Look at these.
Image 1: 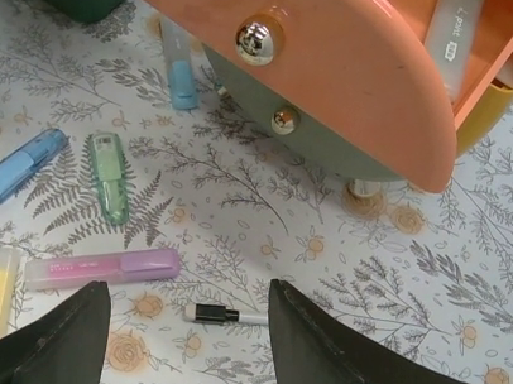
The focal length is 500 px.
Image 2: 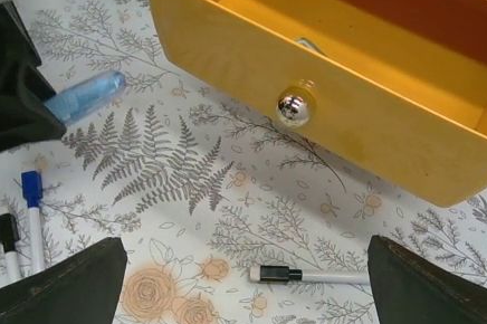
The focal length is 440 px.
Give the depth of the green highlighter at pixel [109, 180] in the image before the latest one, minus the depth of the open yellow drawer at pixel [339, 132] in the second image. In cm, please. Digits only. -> 14.6
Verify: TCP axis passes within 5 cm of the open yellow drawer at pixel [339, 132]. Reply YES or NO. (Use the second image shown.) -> NO
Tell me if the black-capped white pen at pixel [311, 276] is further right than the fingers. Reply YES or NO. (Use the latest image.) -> YES
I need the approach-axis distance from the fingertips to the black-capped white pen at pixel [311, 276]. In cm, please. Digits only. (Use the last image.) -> 9.1
